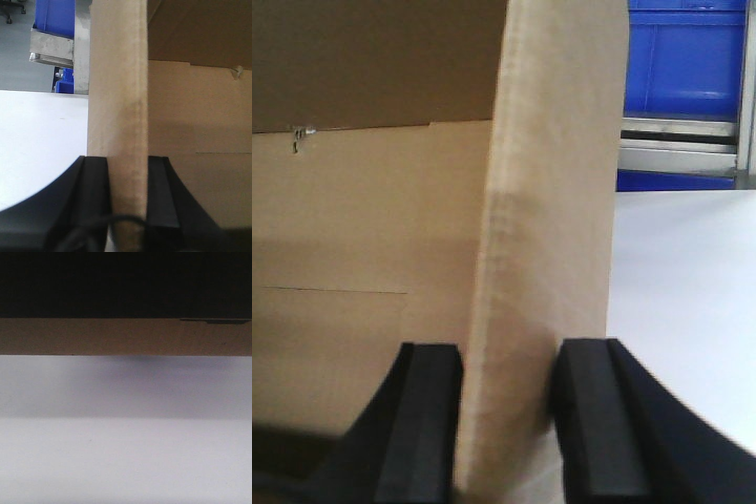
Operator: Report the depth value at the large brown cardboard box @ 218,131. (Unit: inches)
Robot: 14.3
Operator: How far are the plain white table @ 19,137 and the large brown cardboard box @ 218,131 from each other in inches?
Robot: 17.5
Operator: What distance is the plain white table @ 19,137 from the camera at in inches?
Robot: 23.6
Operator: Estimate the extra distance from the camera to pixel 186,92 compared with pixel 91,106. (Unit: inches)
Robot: 5.9
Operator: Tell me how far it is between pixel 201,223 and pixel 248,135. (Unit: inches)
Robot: 13.4
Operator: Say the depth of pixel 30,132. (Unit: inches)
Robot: 24.2
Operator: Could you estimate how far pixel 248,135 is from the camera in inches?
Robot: 14.8
